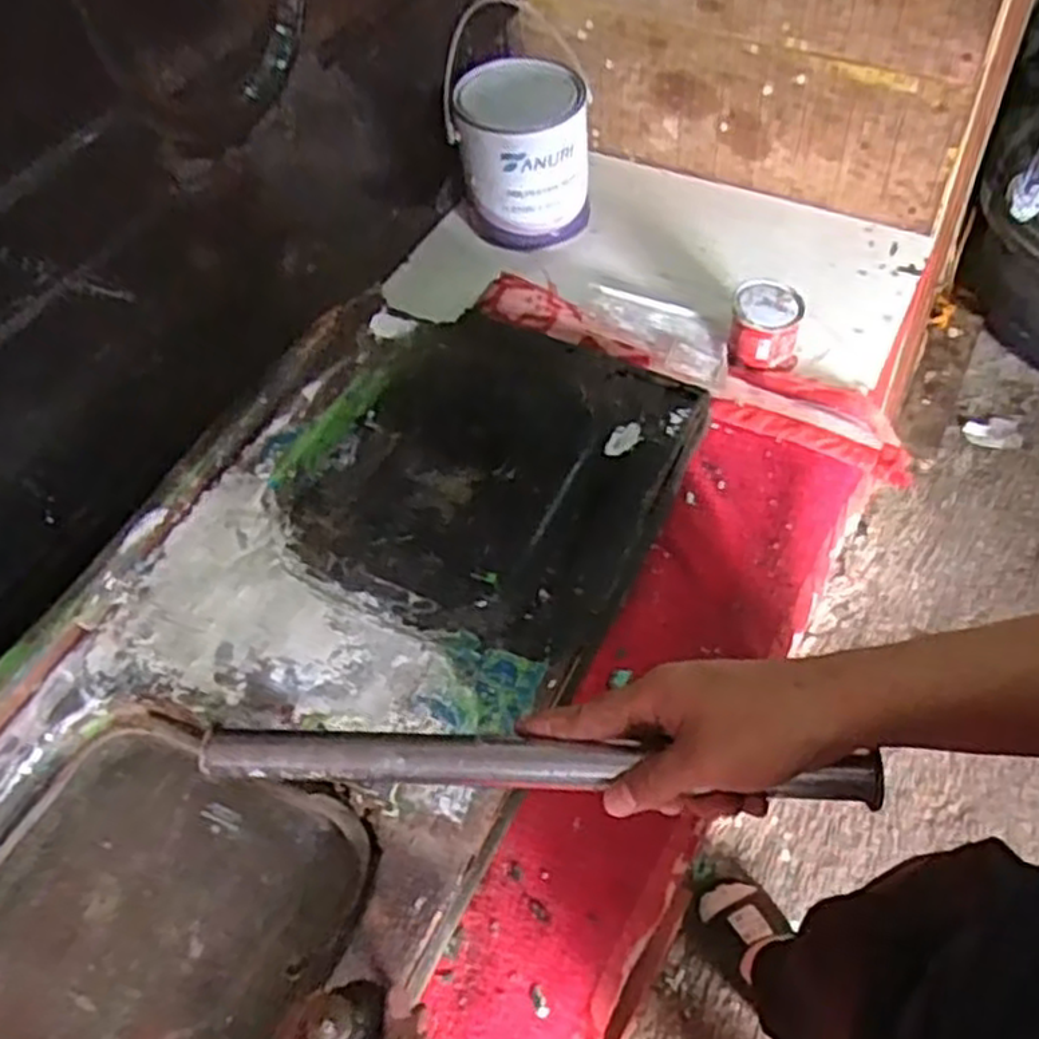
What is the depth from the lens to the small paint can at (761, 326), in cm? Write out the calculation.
Edge pixels: (765, 280), (765, 372)
Actual size across the view ≈ 9.5 cm
Size in the image = 372 - 280 = 92 px
Focal length ≈ 900 px
Depth = focal length × actual size / size in the image = 900 × 9.5 / 92 = 92.9 cm
